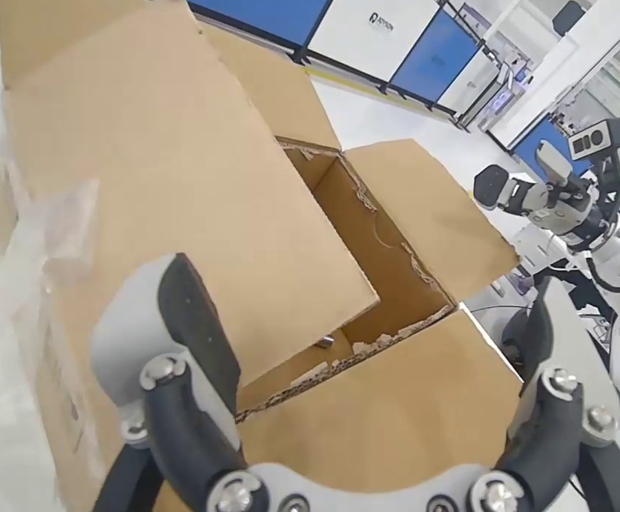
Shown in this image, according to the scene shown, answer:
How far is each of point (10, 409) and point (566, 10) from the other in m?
8.919

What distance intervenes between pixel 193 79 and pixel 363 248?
0.263m

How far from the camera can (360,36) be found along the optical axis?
3304mm

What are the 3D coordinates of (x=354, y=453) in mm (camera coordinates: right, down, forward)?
(23, 106, 184)

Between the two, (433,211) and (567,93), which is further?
(567,93)

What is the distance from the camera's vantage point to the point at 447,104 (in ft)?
17.696

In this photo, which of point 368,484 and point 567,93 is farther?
point 567,93

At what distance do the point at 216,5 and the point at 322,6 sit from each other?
884mm

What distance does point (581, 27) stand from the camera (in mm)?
5539

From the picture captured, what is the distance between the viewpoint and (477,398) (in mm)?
259

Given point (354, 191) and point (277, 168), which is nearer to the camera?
point (277, 168)

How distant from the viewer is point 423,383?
0.242 meters

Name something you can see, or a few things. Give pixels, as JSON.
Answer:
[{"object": "box", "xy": [166, 166]}]

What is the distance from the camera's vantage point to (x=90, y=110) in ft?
0.732

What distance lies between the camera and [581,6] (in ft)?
19.517

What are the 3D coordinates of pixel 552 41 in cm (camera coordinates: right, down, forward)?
(482.8, -438.1, 637.5)

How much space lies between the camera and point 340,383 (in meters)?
0.210

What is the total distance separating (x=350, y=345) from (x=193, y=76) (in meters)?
0.344
